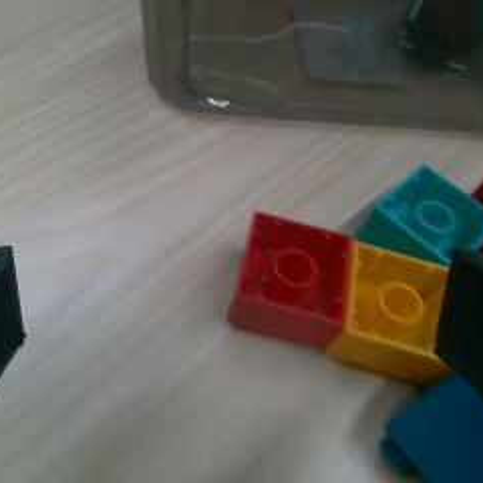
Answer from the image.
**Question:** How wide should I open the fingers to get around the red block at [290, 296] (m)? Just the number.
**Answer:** 0.032

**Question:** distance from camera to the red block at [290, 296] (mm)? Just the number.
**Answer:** 131

